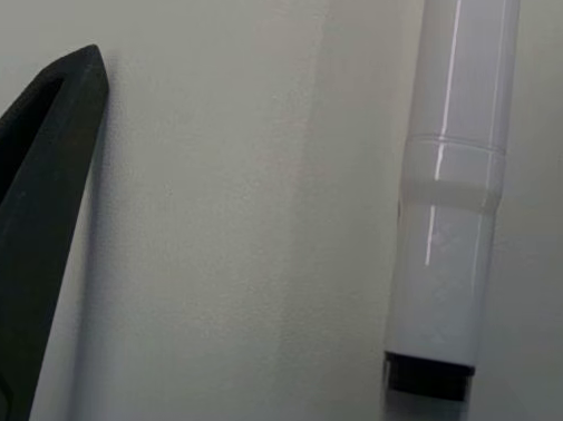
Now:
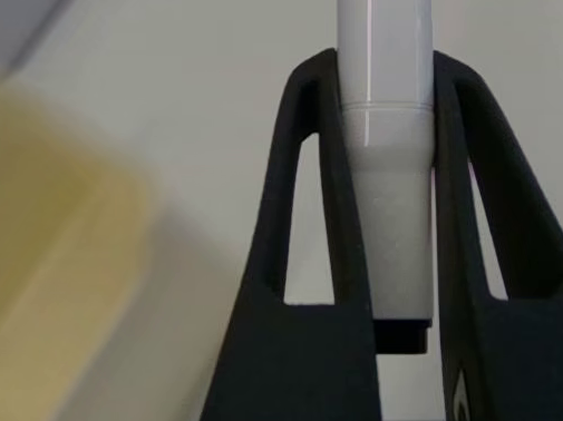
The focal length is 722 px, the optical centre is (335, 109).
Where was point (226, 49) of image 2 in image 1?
out of view
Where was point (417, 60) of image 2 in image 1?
moved
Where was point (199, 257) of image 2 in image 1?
out of view
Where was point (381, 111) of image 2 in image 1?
moved
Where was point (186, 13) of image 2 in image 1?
out of view
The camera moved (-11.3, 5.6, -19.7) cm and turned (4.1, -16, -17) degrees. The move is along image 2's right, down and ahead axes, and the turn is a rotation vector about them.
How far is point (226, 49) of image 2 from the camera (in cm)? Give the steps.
In image 1: out of view, so can't triangulate
Depth ≈ 35.7 cm
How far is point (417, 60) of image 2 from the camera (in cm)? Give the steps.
In image 1: it moved, so can't triangulate
Depth ≈ 11.9 cm
